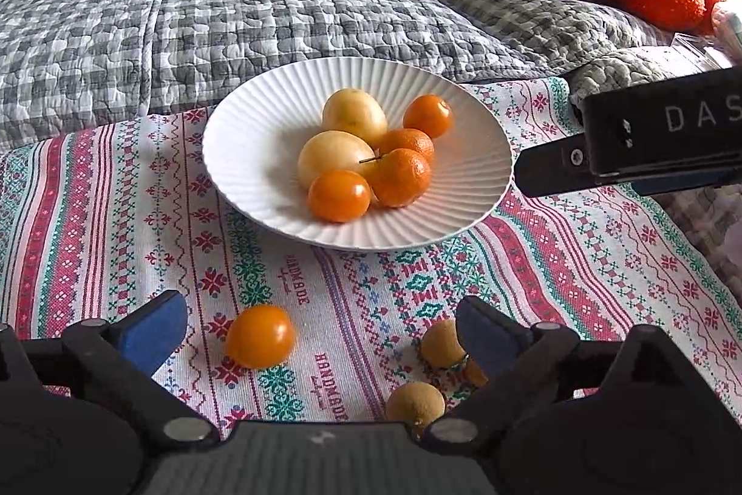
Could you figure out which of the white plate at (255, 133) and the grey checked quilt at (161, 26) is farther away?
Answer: The grey checked quilt.
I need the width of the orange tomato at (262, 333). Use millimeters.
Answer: 33 mm.
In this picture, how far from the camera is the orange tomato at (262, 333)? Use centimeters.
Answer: 21.2 cm.
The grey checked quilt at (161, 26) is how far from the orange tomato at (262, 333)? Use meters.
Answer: 0.313 m.
